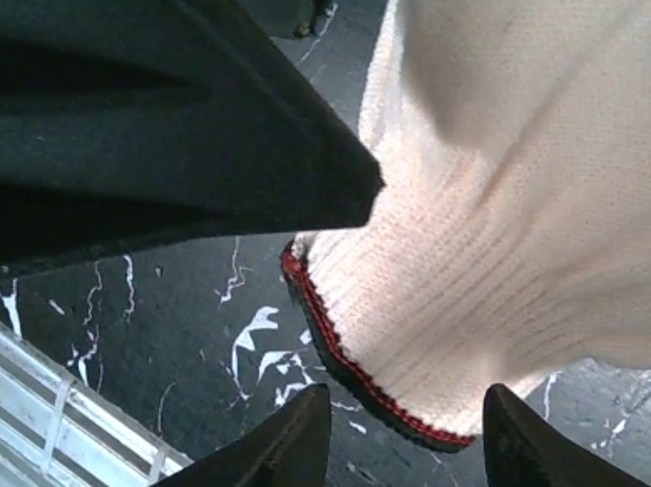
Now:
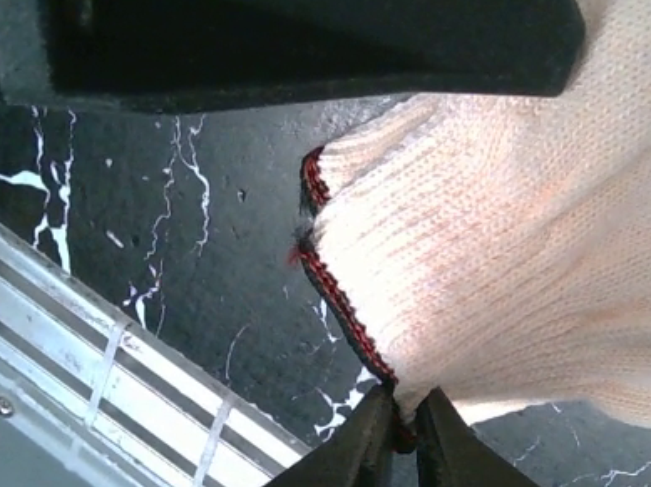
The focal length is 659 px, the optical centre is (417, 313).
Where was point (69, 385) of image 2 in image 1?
[25, 436]
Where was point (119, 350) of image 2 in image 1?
[66, 405]
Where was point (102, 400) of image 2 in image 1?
[55, 450]
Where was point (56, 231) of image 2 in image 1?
[7, 300]
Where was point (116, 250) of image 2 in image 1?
[58, 316]
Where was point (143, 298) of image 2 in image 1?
[84, 359]
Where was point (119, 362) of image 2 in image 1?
[67, 415]
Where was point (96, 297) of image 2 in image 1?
[44, 357]
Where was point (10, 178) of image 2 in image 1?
out of view
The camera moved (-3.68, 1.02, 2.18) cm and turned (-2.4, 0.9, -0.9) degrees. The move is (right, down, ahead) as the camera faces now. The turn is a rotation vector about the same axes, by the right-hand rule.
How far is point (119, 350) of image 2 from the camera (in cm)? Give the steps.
Same point in image 1: (66, 405)
Lens distortion: small
Without the rotation = (66, 405) rotated by (2.4, -0.9, 0.9) degrees = (53, 372)
Disparity in x = 53 - 119 = -66 px
Pixels from centre = 53 - 417 = -364 px
Depth = (focal length * move right - pixels from centre * move ahead) / disparity = (659 * (-3.68) - (-364) * 2.18) / (-66) = (-2425.12 - (-793.52)) / (-66) = -1631.6 / (-66) = 24.7 cm
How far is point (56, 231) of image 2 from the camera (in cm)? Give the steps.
Same point in image 1: (7, 300)
Lens distortion: small
Without the rotation = (7, 300) rotated by (2.4, -0.9, 0.9) degrees = (-8, 265)
Disparity in x = -8 - 56 = -64 px
Pixels from centre = -8 - 417 = -425 px
Depth = (focal length * move right - pixels from centre * move ahead) / disparity = (659 * (-3.68) - (-425) * 2.18) / (-64) = (-2425.12 - (-926.5)) / (-64) = -1498.62 / (-64) = 23.4 cm
